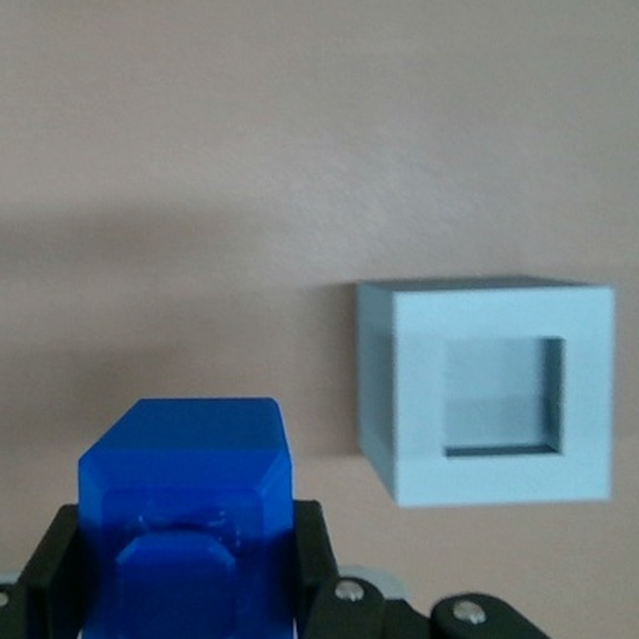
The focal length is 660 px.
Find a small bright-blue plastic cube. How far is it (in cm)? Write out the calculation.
Pixel: (189, 527)
Edge pixels: (80, 529), (292, 529)
Apparent span = 292 − 80 = 212 px
Real span ≈ 4.3 cm
Distance from the camera = focal length × real span ÷ apparent span = 660 × 4.3 ÷ 212 = 13.4 cm
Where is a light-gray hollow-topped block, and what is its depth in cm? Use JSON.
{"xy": [484, 387], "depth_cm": 27.7}
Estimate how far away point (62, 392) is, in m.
0.344
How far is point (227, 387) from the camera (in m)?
0.345
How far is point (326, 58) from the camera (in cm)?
33.7
